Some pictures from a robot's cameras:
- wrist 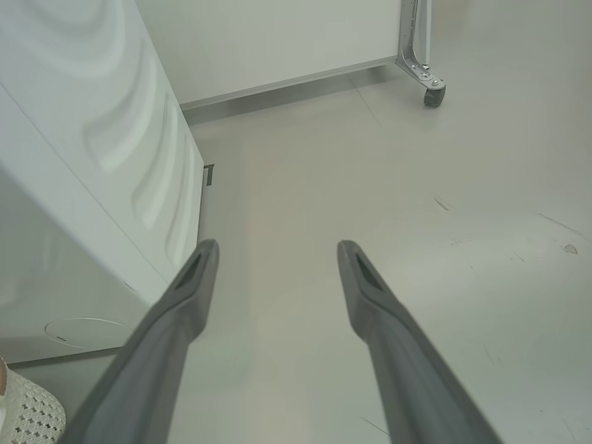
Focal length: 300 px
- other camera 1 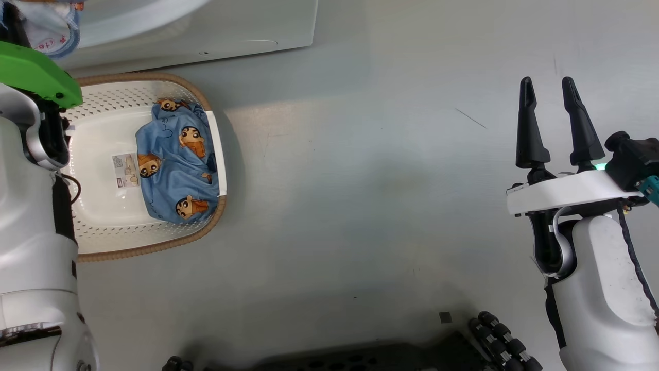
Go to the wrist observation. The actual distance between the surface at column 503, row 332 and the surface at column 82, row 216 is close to 50.7 cm.
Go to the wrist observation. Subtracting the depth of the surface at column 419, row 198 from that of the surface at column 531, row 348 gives -22.2 cm.
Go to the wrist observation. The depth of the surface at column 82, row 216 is 26.1 cm.
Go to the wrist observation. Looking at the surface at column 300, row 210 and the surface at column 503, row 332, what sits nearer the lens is the surface at column 503, row 332.
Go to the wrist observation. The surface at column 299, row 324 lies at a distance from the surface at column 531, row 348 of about 29.2 cm.
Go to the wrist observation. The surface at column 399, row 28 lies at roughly 89.7 cm from the camera.
